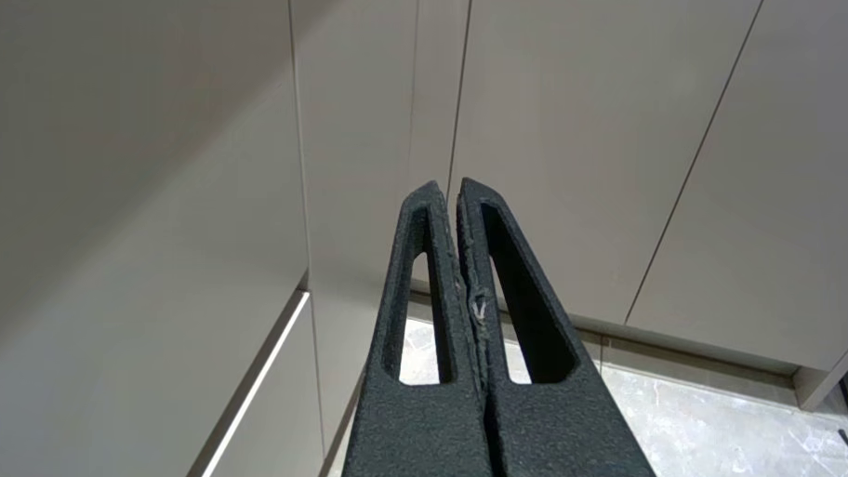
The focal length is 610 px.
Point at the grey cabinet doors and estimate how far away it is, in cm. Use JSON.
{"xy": [596, 98], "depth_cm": 76.3}
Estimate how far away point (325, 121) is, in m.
0.50
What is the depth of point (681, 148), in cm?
77.2
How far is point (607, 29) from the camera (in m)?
0.71
